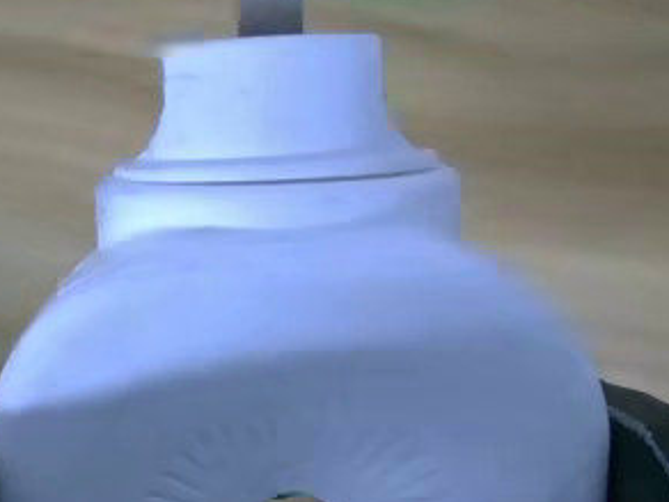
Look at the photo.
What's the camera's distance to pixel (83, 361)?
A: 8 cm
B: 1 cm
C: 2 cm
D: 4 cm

A

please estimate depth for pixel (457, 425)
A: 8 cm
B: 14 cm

A

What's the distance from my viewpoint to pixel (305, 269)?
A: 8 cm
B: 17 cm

A

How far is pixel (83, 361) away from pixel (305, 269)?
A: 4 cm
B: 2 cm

B

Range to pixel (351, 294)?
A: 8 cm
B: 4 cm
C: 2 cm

A

